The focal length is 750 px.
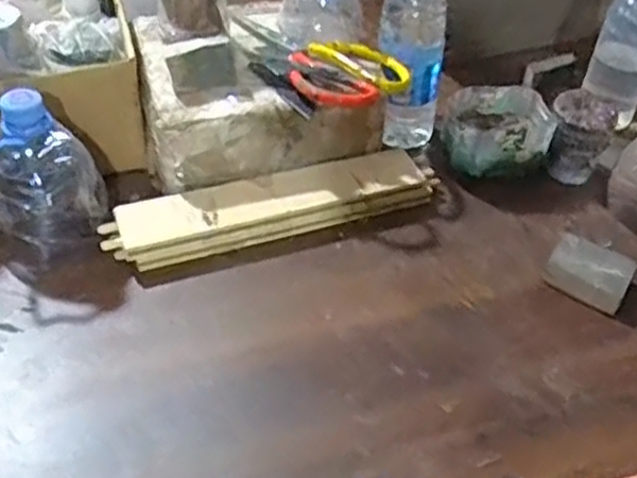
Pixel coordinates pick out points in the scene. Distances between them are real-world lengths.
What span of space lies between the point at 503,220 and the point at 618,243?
10.8cm

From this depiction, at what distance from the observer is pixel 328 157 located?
0.727 metres

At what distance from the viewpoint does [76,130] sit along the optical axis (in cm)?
68.4

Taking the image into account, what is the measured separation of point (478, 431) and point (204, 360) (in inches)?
8.59

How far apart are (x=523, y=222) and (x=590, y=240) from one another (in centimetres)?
6.4

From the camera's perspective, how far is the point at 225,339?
2.000 ft

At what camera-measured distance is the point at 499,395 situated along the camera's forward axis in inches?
22.57

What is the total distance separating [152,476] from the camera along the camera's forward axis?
521mm

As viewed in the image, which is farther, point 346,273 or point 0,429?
point 346,273

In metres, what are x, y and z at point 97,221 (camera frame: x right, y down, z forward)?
(-0.191, -0.015, 0.651)

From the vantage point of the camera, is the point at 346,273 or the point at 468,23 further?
the point at 468,23

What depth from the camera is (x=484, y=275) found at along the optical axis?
2.172 feet

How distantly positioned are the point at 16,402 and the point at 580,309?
1.508 ft

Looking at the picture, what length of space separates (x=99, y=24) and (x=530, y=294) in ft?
1.519

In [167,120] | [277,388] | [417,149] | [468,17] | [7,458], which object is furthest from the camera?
[468,17]

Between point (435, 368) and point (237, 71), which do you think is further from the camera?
point (237, 71)

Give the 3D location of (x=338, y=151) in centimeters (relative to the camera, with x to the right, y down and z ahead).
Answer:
(1.9, -8.4, 71.9)

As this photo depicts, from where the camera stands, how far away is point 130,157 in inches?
28.30

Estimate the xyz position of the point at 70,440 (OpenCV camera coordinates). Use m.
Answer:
(-0.176, 0.143, 0.535)

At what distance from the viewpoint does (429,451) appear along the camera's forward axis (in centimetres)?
53.8

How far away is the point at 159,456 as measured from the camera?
0.534 m

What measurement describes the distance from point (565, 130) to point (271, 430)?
0.413 metres

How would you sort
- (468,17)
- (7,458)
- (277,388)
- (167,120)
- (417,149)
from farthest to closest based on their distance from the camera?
1. (468,17)
2. (417,149)
3. (167,120)
4. (277,388)
5. (7,458)
